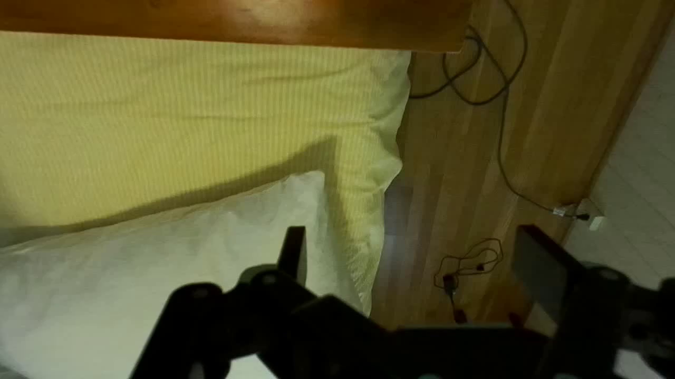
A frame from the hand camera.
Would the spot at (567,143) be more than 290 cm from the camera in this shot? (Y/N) N
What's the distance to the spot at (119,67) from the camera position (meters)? 0.487 m
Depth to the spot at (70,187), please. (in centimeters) 59.4 cm
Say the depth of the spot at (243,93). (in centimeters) 50.7 cm
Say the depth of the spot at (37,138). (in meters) 0.544 m
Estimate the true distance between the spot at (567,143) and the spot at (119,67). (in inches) 60.0 in
